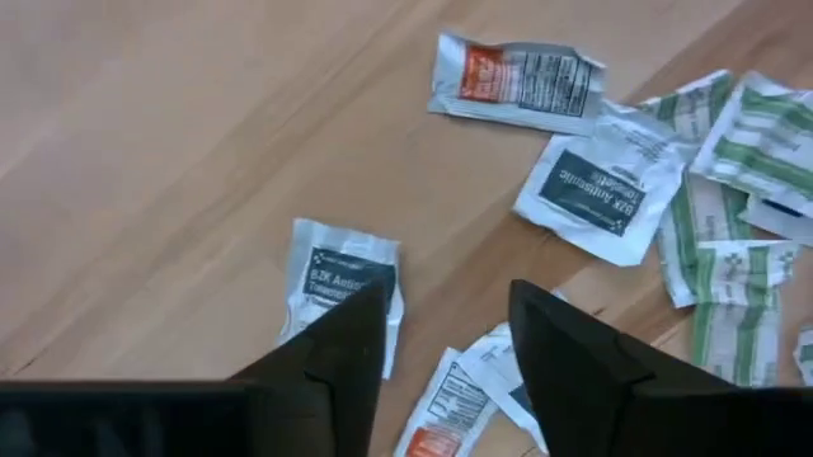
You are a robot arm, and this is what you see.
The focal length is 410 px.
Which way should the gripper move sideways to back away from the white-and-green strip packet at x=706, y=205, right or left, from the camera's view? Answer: Left.
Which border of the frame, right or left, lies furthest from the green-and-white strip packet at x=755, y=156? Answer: Left.
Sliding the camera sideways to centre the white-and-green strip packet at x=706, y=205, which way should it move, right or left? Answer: Right.
